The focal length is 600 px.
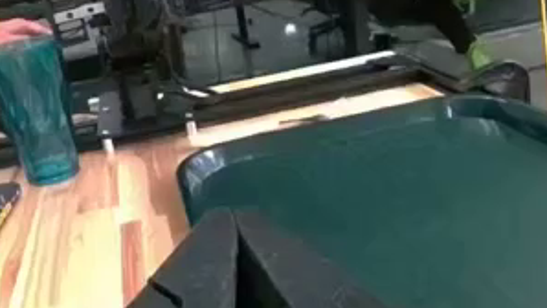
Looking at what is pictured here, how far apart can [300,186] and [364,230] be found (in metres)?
0.10

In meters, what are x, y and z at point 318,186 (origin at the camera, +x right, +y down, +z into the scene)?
(0.039, 0.029, 0.568)

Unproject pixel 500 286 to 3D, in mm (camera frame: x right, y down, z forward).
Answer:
(137, 81, 393)

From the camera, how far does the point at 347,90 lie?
0.81m

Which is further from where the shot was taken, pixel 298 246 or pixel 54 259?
pixel 54 259

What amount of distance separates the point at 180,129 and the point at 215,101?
0.09 m

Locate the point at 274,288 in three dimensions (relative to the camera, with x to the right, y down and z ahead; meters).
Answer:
(0.000, 0.017, 0.077)

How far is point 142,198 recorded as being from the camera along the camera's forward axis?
0.59 meters

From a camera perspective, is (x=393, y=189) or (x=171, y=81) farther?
(x=171, y=81)

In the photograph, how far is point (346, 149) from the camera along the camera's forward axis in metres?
0.64

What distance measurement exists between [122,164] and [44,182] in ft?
0.30

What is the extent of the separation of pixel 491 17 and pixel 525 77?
3.31 m

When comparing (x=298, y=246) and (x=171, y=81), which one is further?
(x=171, y=81)

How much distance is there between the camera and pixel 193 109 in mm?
790

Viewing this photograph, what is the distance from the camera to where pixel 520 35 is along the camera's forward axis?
3.80 metres

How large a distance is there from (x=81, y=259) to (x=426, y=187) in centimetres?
30.2

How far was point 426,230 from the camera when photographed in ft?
1.54

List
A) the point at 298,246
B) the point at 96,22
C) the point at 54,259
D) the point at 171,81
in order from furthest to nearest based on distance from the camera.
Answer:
1. the point at 171,81
2. the point at 96,22
3. the point at 54,259
4. the point at 298,246

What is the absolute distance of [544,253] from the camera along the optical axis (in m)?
0.42

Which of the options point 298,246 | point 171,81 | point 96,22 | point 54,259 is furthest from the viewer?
point 171,81

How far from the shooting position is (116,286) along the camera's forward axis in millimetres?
450

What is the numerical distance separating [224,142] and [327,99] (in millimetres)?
203

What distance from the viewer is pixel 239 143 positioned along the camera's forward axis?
657mm
